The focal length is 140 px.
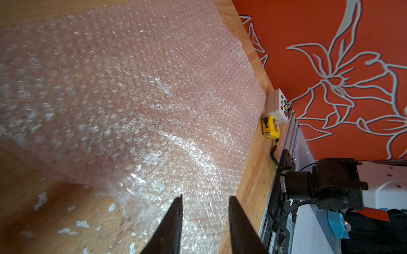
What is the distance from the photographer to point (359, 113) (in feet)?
1.54

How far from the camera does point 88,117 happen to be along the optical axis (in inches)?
5.48

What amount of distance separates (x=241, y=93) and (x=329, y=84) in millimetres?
358

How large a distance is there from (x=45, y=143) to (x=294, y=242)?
0.48 meters

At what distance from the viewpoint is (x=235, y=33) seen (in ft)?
1.30

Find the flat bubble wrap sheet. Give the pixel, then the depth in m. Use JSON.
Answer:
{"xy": [132, 88], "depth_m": 0.174}

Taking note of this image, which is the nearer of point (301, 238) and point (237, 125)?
point (237, 125)

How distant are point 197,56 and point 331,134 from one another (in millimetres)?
597

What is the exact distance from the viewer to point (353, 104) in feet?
1.53

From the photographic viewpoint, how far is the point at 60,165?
11.9 centimetres

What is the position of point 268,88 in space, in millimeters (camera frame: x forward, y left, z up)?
(463, -207, 108)

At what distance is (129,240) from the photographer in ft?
0.46

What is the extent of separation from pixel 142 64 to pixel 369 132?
70.8 centimetres

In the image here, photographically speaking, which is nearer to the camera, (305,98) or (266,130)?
(266,130)

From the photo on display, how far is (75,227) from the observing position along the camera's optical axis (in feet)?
0.39

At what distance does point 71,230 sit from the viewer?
11.5 centimetres

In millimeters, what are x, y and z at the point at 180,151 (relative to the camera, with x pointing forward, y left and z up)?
(198, 34, -37)

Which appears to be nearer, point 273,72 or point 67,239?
point 67,239
